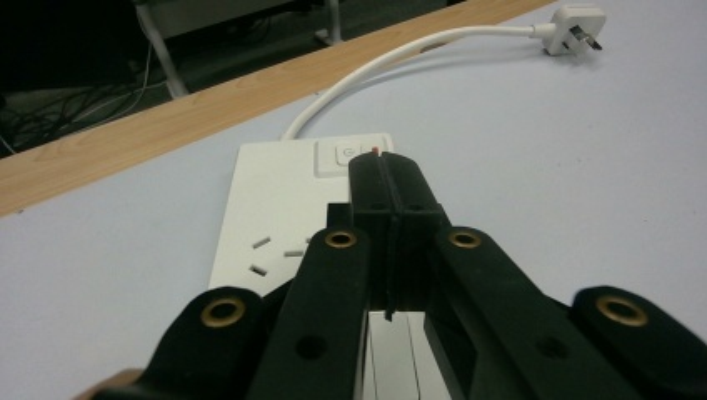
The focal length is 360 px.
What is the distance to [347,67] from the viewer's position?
0.339 metres

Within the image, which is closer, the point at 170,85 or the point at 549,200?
the point at 549,200

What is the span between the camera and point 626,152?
0.729 ft

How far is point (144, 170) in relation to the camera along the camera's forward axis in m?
0.232

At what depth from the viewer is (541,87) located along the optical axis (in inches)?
10.78

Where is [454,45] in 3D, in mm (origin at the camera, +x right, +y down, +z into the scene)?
(91, -139, 325)

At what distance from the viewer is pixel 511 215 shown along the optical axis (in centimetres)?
19.3

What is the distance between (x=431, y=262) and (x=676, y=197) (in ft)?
0.648

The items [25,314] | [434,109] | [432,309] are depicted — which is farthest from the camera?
[434,109]

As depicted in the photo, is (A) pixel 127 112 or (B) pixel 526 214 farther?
(A) pixel 127 112

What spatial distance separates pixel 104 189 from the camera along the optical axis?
222 mm

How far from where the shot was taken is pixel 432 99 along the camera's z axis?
0.884 ft

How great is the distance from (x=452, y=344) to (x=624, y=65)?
324 mm

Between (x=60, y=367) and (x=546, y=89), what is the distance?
13.10 inches

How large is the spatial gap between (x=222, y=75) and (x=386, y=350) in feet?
5.727

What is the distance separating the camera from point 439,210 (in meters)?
0.085

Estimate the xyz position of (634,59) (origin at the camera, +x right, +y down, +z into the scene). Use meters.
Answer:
(0.231, -0.116, 0.295)
